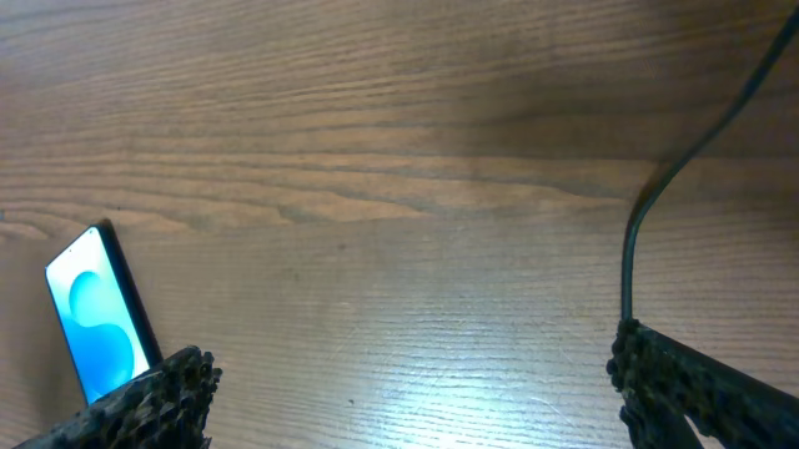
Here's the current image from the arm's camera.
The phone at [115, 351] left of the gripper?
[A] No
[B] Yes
B
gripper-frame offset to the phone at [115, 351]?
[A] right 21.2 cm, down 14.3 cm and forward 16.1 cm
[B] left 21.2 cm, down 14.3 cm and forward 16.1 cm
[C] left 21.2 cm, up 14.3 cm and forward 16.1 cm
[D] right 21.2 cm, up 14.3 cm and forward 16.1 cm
B
